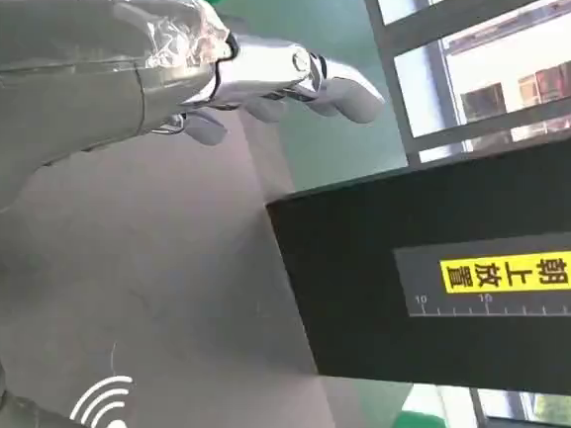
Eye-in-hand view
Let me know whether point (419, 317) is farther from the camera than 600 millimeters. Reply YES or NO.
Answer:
NO.
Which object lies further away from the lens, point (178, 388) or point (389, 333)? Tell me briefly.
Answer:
Point (389, 333).
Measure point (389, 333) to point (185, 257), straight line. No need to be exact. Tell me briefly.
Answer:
I get 133 millimeters.
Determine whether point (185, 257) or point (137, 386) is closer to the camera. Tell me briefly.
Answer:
Point (137, 386) is nearer.
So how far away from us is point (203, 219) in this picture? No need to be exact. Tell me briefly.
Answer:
Approximately 247 millimeters.
